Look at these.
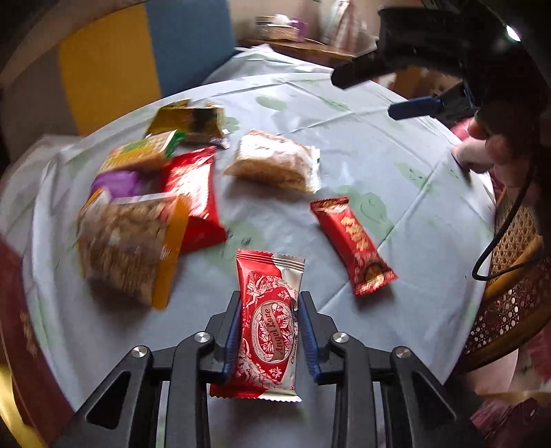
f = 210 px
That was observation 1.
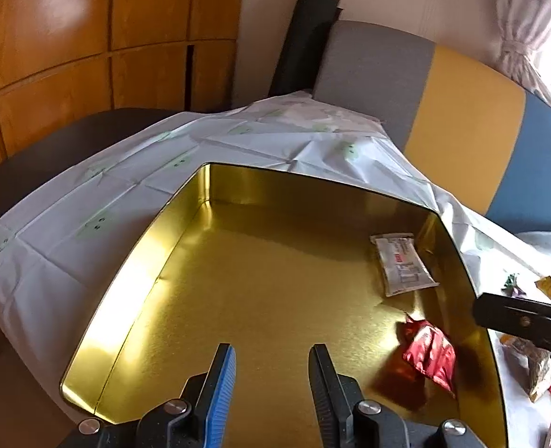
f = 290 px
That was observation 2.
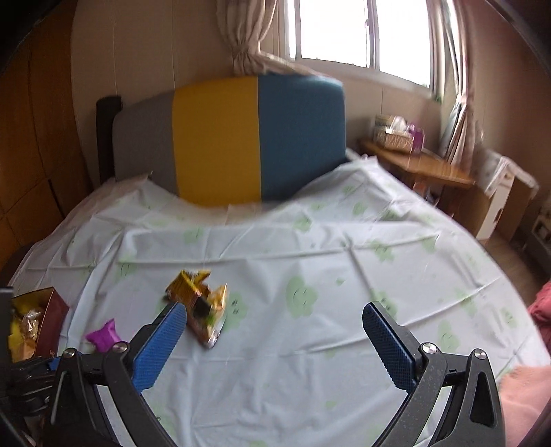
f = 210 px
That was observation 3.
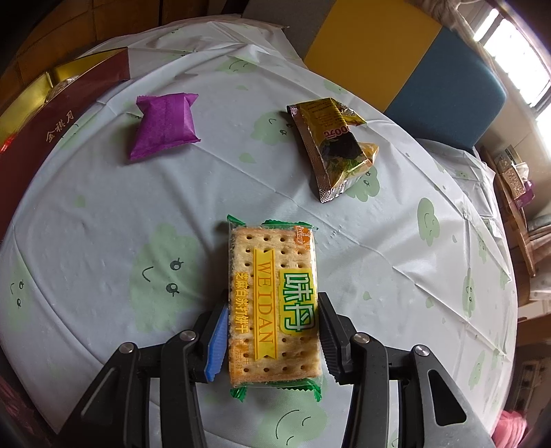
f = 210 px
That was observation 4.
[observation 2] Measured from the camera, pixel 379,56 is 88 cm away.
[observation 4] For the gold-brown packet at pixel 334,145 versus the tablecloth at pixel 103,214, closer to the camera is the tablecloth.
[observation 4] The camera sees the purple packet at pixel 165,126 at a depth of 13 cm.
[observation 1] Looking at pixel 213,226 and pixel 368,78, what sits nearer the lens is pixel 368,78.
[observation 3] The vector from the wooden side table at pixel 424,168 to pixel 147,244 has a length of 104 cm.
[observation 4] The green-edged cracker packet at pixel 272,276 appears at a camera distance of 11 cm.
